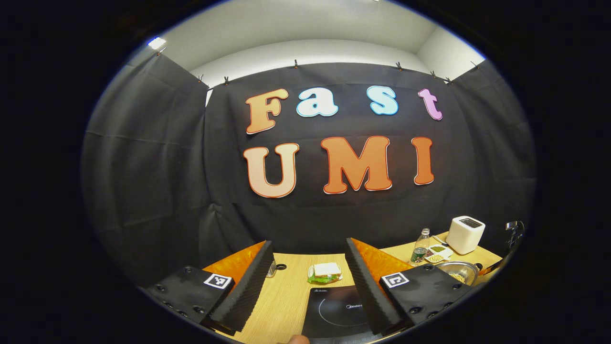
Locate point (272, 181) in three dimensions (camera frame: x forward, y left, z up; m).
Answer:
(0.826, 0.178, -0.047)

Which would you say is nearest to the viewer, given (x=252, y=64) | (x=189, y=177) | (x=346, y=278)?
(x=346, y=278)

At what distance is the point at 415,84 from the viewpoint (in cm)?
70.1

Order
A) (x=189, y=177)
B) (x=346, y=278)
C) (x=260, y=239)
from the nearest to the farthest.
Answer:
(x=346, y=278) → (x=189, y=177) → (x=260, y=239)

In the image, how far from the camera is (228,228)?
2.575 feet

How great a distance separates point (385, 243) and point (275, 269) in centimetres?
62.2

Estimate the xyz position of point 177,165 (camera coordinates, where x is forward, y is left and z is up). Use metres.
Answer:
(0.596, 0.668, 0.052)

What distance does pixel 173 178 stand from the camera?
0.55 meters

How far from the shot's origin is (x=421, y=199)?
68.5 cm

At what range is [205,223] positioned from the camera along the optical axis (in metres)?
0.67

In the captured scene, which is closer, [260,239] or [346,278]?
[346,278]

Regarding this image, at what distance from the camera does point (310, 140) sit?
803 millimetres

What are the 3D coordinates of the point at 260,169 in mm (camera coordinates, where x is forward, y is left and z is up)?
(838, 248, 29)

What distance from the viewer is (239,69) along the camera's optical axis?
1003 mm

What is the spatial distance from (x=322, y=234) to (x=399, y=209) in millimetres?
456

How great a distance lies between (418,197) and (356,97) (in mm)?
757

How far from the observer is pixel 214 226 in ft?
2.35

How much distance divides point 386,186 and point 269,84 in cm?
106.7

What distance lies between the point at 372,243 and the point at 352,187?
399 mm

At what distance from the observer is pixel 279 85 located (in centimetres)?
89.1

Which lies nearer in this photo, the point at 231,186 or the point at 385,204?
the point at 385,204

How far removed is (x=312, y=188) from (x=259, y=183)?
0.989 ft

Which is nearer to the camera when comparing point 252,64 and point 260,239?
point 260,239
